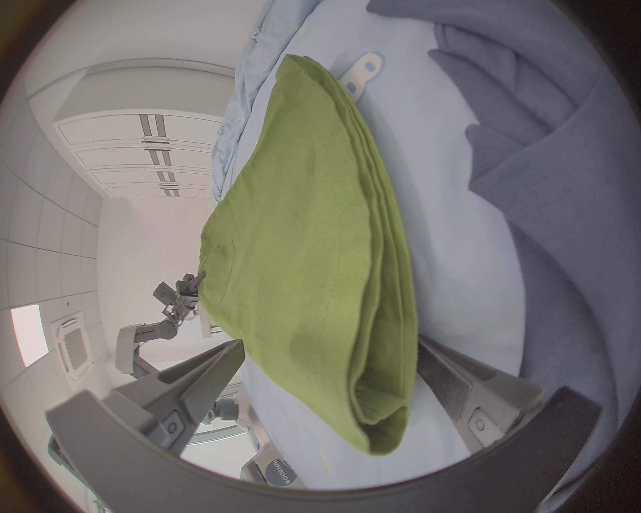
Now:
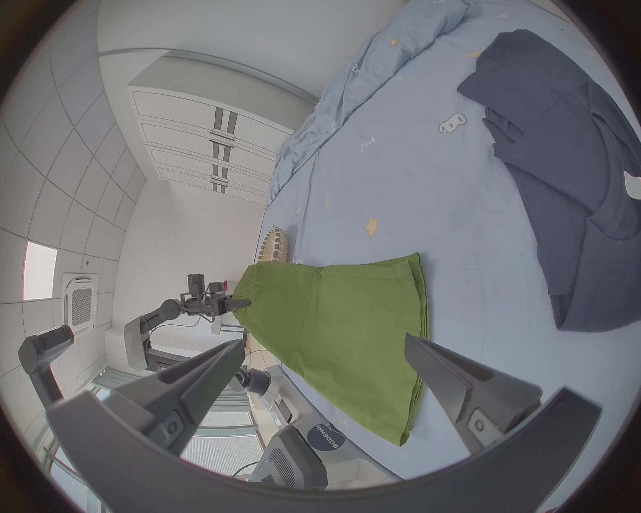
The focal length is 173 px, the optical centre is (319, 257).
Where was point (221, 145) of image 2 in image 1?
[158, 151]
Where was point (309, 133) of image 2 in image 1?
[225, 125]
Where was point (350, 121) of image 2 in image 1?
[256, 104]
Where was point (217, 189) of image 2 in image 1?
[170, 194]
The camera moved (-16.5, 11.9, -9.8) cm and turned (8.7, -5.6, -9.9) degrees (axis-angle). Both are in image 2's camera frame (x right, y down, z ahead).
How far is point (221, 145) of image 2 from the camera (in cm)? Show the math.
Same point in image 1: (158, 151)
Lens distortion: too large to triangulate
Depth ≈ 133.5 cm
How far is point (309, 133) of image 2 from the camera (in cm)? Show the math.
Same point in image 1: (225, 125)
Lens distortion: too large to triangulate
Depth ≈ 68.5 cm
